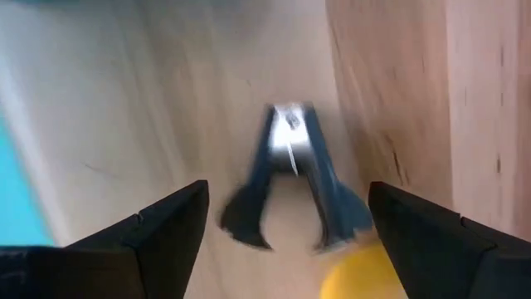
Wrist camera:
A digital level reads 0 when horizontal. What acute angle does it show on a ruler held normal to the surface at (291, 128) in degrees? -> 72 deg
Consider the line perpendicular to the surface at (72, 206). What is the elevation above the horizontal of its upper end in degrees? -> 90 deg
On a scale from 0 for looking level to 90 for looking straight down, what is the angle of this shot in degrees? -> 77 deg
